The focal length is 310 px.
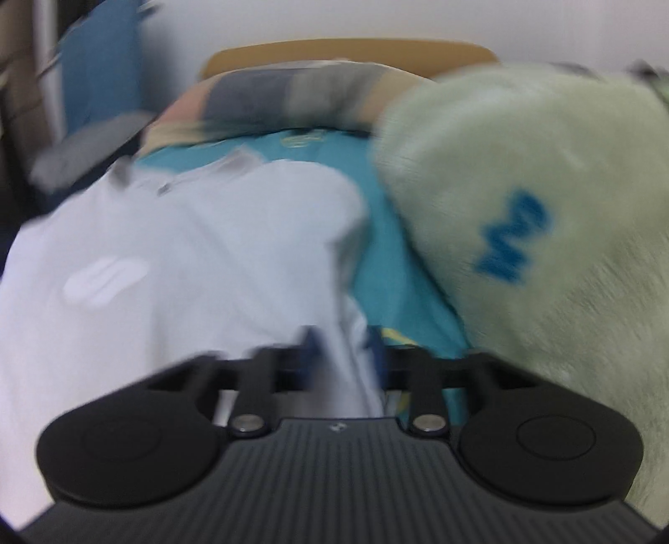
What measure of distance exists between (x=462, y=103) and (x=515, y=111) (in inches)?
1.90

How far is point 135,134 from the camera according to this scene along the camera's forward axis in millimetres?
686

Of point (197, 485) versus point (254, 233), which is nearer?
point (197, 485)

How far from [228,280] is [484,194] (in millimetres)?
172

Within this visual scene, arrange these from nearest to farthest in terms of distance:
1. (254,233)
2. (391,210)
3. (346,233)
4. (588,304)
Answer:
(588,304)
(346,233)
(254,233)
(391,210)

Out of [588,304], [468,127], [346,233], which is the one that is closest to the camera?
[588,304]

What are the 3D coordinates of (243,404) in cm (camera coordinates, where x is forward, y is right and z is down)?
(6.2, -2.1, 3.2)

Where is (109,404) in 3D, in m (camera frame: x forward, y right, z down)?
(0.050, -0.052, 0.032)

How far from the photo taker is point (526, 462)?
0.038 m

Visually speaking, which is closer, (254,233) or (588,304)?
(588,304)

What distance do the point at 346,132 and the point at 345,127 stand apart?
0.038ft

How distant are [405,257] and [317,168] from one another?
5.83 inches

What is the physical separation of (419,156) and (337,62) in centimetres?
42.8

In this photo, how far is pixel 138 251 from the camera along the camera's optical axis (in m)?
0.245

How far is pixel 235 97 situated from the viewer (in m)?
0.474

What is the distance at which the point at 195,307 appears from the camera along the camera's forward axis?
0.188 m

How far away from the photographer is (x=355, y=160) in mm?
398

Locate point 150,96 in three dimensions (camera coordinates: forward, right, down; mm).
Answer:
(919, -736, -638)

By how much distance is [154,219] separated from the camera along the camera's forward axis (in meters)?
0.286

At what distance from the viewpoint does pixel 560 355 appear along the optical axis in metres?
0.108

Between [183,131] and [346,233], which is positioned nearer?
[346,233]

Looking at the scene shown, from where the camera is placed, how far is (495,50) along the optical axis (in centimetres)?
65.2

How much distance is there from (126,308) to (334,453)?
8.37 inches
